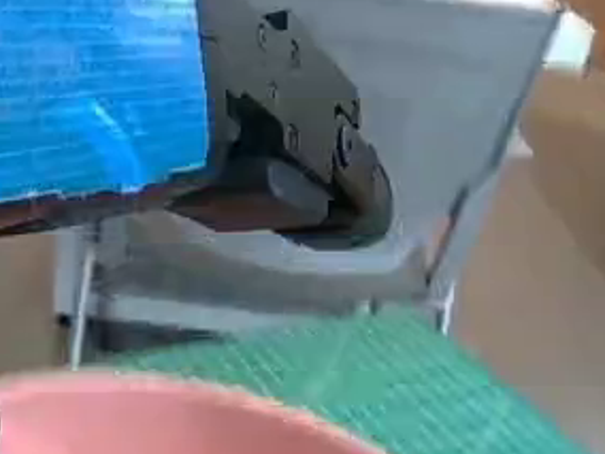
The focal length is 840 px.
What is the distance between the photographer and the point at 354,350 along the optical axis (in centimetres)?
45.5

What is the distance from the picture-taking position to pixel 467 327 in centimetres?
198.2

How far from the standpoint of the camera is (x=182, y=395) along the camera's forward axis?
0.828 feet

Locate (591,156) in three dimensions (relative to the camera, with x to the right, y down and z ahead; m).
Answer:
(1.078, -0.256, 3.317)

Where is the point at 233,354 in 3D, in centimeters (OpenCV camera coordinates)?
(-3.6, 6.6, 42.6)

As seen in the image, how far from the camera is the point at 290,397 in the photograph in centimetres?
40.5

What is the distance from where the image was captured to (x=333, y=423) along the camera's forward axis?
0.395 m

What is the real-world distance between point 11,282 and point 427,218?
870 millimetres

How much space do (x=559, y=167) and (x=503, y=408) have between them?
9.305 ft

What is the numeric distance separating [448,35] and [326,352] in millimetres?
502

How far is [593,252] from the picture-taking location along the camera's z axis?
251.7 centimetres

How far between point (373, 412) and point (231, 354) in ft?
0.254

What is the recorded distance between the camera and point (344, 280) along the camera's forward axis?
3.570 feet

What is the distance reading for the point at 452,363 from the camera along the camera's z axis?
1.527ft

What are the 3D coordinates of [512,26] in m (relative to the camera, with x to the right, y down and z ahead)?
(0.201, -0.192, 0.859)

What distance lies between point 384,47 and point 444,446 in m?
0.542

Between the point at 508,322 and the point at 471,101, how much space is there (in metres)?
1.238

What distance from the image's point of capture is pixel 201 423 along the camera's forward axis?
0.253 metres
